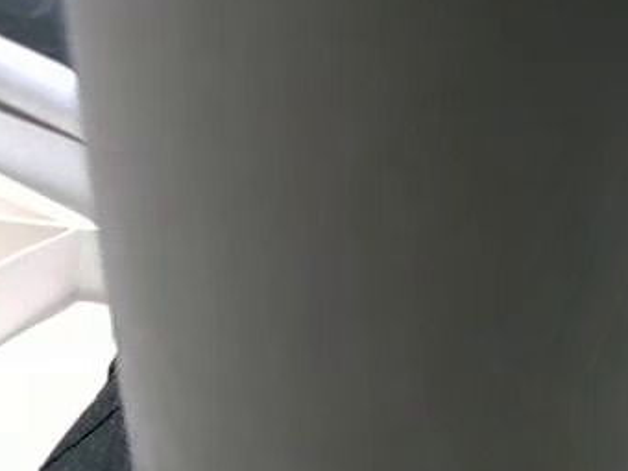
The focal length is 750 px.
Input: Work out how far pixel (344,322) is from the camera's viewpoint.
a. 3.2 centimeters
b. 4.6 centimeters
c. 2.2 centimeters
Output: b.
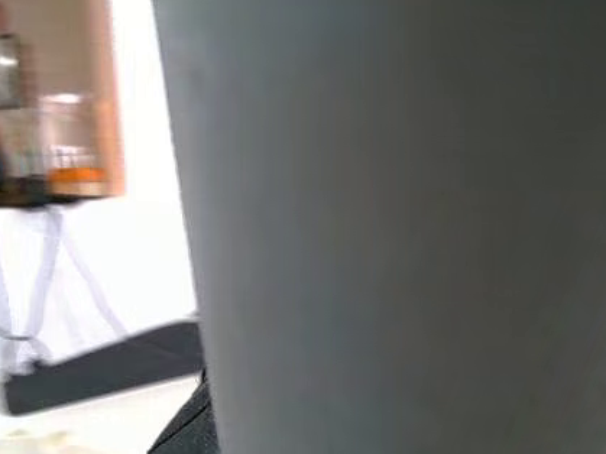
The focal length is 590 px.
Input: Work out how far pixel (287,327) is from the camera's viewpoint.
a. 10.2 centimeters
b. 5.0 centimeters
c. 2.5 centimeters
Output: b.
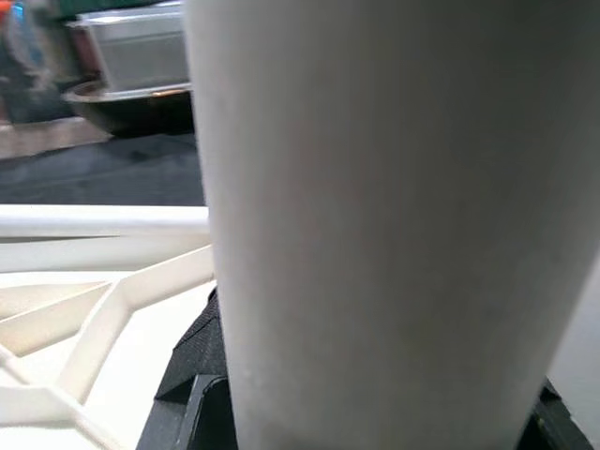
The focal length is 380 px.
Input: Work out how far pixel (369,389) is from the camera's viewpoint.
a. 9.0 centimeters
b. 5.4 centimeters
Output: b.
